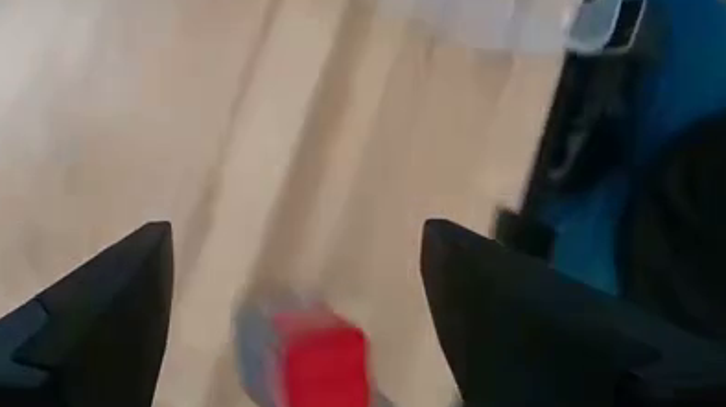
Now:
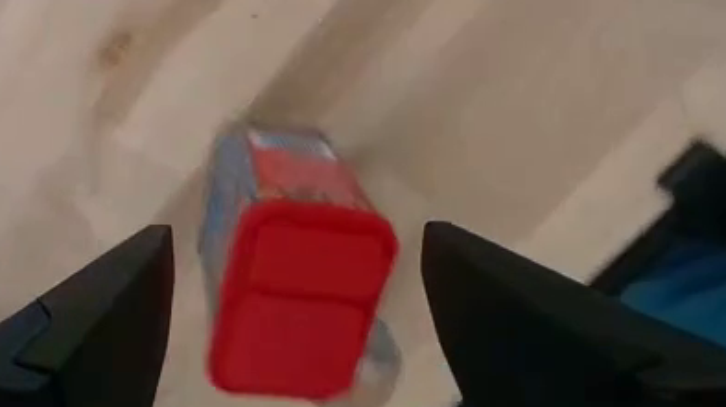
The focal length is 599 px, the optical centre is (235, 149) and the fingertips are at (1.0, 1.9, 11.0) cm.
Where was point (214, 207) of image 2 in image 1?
[248, 364]
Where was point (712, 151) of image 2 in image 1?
[509, 213]
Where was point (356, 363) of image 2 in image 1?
out of view
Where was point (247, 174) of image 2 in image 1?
[269, 332]
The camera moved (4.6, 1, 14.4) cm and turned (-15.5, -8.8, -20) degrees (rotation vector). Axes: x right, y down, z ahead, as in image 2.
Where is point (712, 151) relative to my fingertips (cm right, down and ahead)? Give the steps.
Match in image 1: (509, 213)
Lens distortion: small
Without the rotation = (509, 213) rotated by (15.5, 8.8, 20) degrees = (609, 165)
Parallax in x = 609 − 712 = -103 px
Pixels from centre = 609 − 235 = 374 px
Depth = (focal length × move right − pixels from centre × move ahead) / parallax = (599 × 4.6 − 374 × 14.4) / (-103) = (2755.4 − 5385.6) / (-103) = -2630.2 / (-103) = 25.5 cm
Right of the camera ≈ 20.6 cm
Down from the camera ≈ 0.1 cm
From the fingertips = (right, down, depth) − fingertips = (20.6, 0.1, 25.5) − (1.0, 1.9, 11.0) = (19.6, -1.8, 14.5) cm
Between the fingers? no
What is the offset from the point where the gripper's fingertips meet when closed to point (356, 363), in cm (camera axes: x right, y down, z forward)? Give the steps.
Match in image 1: out of view, so can't triangulate
Depth ≈ 18.0 cm
Right of the camera = (x − centre x) × depth / focal length = (356 − 235) × 18.0 / 599 = 3.6 cm
Down from the camera = (y − centre y) × depth / focal length = (363 − 149) × 18.0 / 599 = 6.4 cm
From the fingertips = (right, down, depth) − fingertips = (3.6, 6.4, 18.0) − (1.0, 1.9, 11.0) = (2.6, 4.5, 7.0) cm
Between the fingers? no
